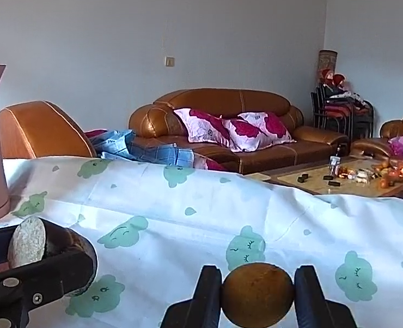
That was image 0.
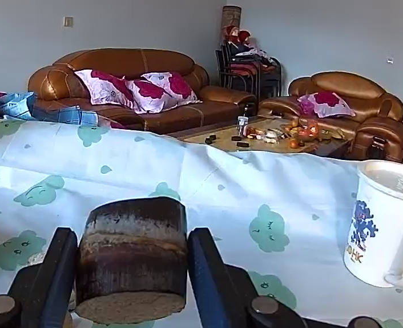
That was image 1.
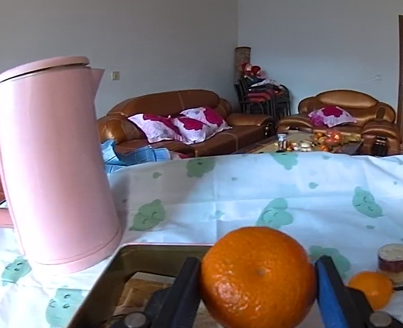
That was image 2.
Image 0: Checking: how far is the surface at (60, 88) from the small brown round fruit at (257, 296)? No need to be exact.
2.7m
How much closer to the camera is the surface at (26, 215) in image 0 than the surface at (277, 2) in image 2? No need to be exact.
3.6m
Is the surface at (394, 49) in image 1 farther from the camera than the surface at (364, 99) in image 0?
No
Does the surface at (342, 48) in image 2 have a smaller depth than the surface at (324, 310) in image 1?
No
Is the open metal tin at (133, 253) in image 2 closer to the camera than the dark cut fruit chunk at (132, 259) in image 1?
No
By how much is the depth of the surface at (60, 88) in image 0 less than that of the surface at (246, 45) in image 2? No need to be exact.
2.1m
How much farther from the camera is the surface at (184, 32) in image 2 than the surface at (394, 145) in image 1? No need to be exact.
0.7m
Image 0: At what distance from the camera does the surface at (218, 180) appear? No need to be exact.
0.4m
